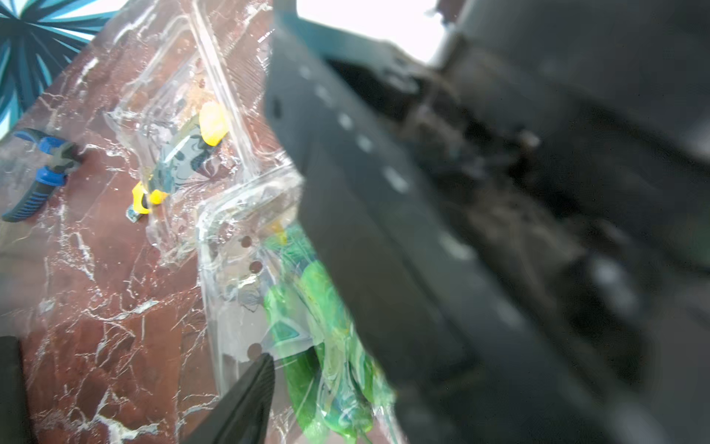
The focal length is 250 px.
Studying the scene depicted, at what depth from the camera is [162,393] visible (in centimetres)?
22.8

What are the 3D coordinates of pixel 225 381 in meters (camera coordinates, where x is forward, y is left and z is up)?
(0.209, 0.108, -0.126)

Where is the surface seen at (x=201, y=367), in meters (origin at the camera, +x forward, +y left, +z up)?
(0.219, 0.134, -0.121)

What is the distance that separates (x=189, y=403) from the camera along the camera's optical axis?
0.713 feet

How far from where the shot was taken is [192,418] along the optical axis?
214mm

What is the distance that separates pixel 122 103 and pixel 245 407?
0.393 meters

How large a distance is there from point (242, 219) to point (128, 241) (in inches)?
6.09

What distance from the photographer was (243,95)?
0.804 feet

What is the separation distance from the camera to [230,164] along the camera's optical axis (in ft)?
0.781

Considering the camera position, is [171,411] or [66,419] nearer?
[171,411]

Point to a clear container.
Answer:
(246,268)

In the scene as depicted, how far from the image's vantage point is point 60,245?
308mm

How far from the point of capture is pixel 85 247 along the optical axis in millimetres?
291

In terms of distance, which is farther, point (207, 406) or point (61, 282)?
point (61, 282)

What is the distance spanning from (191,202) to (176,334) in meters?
0.117

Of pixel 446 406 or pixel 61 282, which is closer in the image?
pixel 446 406

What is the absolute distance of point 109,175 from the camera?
0.295 meters

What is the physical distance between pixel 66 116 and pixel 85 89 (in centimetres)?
4.7
